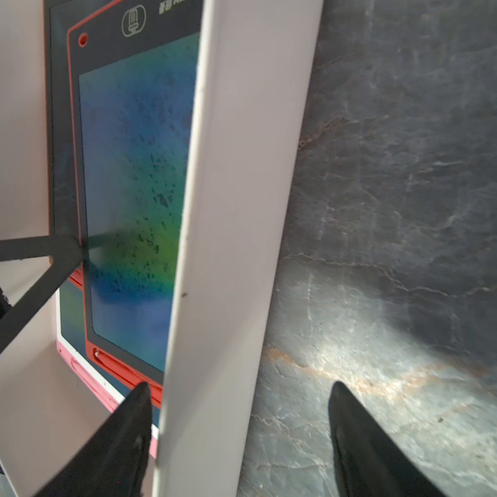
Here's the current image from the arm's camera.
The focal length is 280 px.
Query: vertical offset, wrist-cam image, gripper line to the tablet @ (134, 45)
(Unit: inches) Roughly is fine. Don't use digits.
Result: up by four inches
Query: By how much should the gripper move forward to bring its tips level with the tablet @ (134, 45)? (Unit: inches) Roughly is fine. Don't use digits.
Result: four inches
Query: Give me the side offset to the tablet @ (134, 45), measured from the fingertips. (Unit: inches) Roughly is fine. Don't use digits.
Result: left by two inches
